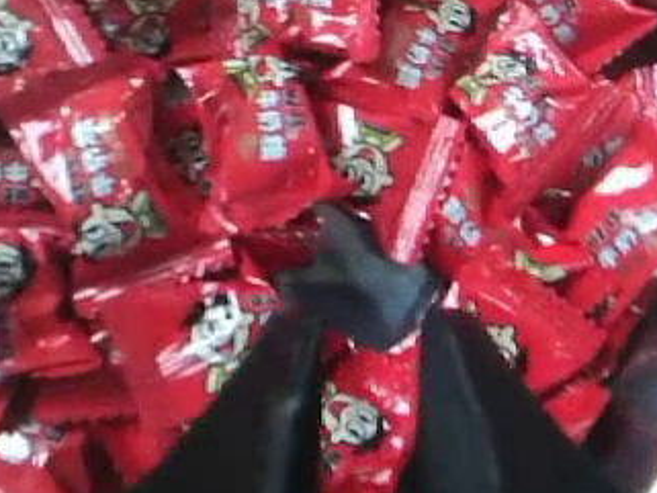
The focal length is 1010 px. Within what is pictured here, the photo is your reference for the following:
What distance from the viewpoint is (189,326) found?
0.596ft

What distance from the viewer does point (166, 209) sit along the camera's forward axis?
0.600 feet

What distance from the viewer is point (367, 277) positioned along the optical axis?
202mm

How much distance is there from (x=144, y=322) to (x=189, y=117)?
4.1 centimetres

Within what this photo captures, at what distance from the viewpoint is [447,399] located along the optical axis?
96mm

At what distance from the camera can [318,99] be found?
7.62 inches

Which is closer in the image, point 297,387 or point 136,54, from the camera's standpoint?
point 297,387

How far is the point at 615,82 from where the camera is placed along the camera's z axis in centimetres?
20.0

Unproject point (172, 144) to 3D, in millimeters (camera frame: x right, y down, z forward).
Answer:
(-30, -20, 194)

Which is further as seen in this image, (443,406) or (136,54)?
(136,54)

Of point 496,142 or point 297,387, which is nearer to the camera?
point 297,387

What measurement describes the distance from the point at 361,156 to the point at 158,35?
0.164ft

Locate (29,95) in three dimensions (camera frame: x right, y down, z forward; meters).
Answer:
(-0.054, -0.027, 0.183)

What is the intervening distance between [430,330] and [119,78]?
0.095 m

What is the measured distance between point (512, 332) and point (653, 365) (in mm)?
26

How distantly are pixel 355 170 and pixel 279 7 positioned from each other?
3.7 centimetres

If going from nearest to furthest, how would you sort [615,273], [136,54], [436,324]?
1. [436,324]
2. [615,273]
3. [136,54]

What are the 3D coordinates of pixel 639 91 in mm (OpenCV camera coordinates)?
(62, -31, 196)

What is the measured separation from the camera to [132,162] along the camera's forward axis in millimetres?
179

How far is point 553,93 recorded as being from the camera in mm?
185

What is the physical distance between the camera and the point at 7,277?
181mm

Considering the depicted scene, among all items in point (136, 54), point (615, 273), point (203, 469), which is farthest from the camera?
point (136, 54)

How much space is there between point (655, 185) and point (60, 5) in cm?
11.4
